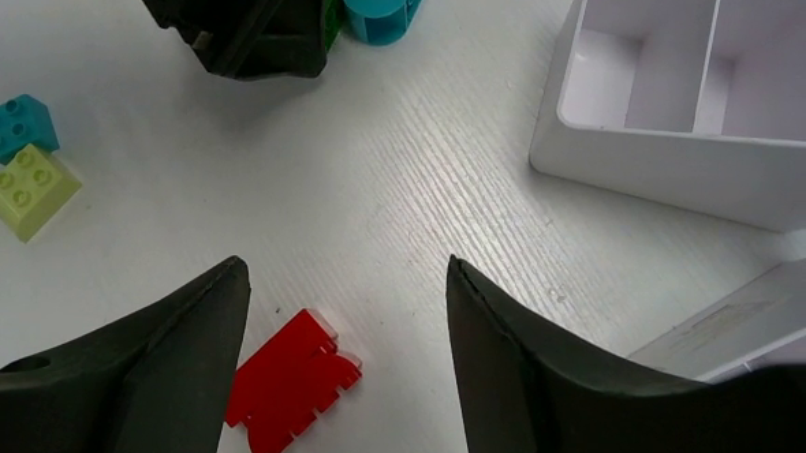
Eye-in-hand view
With respect to the image's vertical axis, is the cyan square brick located at x=17, y=126 displaced down or up from the red studded brick located at x=290, y=384?
Up.
Is the white plastic divided tray located at x=670, y=163 found to the left or right of the cyan square brick located at x=17, y=126 in this wrist-cam image?
Right.
left or right: which way does the white plastic divided tray located at x=670, y=163 go to reach the lime brick located at x=32, y=187?
Left.
Without moving the red studded brick located at x=290, y=384, would the gripper need to be moved left to get in line with it?
Yep.
Does moving the gripper forward 3 cm result in the fingertips stopping short of the red studded brick located at x=290, y=384?
Nope.
